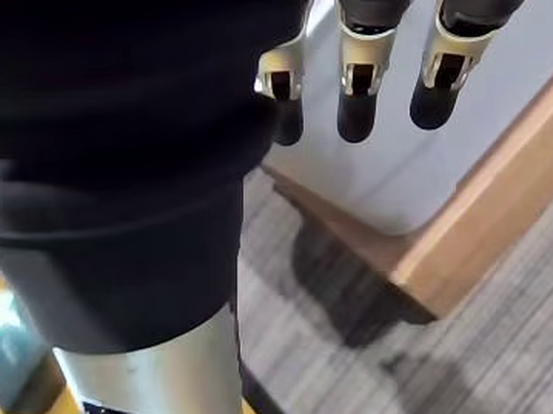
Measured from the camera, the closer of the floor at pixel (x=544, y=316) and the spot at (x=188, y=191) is the spot at (x=188, y=191).
